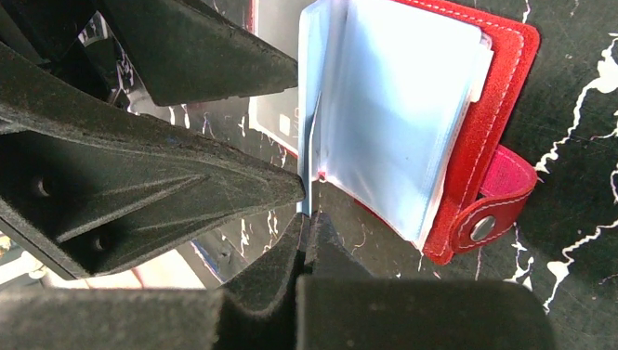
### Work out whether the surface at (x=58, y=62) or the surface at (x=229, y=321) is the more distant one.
surface at (x=58, y=62)

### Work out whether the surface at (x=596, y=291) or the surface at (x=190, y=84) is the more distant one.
surface at (x=190, y=84)

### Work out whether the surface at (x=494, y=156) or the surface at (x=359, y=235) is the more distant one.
surface at (x=359, y=235)

